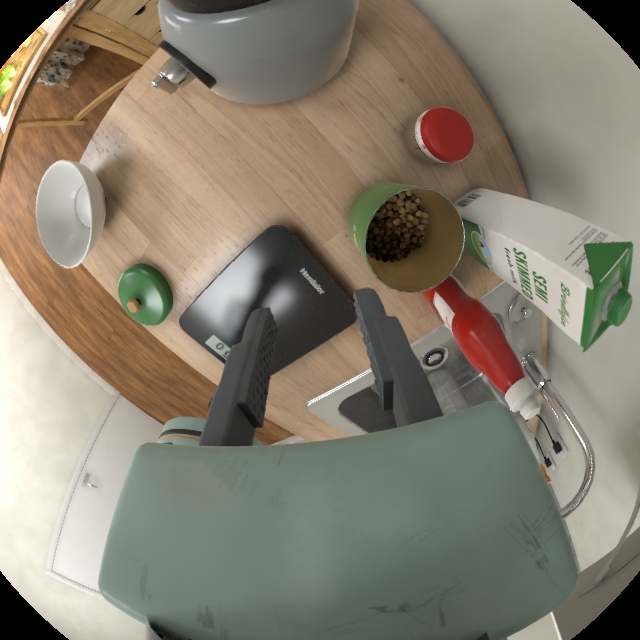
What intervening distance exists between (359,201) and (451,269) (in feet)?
0.38

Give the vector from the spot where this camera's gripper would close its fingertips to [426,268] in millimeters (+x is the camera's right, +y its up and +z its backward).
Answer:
(116, 43, -104)

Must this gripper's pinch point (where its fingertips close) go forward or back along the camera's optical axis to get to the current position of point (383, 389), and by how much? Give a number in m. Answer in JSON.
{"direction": "back", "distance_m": 0.064}

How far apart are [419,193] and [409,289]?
0.351 ft

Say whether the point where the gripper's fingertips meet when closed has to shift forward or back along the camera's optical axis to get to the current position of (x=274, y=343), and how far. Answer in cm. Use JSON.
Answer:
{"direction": "back", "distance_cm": 1.9}

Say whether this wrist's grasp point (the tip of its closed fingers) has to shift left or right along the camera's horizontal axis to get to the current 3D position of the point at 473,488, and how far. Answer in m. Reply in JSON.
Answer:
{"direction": "right", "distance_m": 0.027}

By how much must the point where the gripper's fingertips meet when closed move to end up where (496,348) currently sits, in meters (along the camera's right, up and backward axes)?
(0.163, -0.037, -0.046)

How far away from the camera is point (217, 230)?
0.27 meters

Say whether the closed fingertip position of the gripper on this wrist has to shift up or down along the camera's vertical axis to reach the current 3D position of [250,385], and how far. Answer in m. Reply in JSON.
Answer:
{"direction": "down", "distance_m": 0.033}

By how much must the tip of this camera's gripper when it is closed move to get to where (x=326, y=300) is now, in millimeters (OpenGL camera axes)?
(12, 14, -177)

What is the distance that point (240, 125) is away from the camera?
0.664 feet

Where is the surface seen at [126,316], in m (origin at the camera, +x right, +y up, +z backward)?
(-1.380, 0.025, -1.369)

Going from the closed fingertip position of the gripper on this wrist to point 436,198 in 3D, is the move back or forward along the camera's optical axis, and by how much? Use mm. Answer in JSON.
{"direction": "forward", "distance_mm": 56}

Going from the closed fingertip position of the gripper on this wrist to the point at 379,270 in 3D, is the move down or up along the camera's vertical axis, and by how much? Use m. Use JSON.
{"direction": "up", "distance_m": 0.040}

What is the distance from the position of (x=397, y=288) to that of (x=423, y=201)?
0.11 m

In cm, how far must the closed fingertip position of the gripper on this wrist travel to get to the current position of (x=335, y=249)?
17.7

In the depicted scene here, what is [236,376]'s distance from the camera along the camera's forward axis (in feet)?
0.27

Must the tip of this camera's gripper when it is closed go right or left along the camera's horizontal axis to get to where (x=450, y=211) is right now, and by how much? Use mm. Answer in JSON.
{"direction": "right", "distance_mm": 122}

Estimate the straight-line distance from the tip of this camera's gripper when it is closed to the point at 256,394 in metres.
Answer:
0.07

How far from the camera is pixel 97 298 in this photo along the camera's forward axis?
1271mm
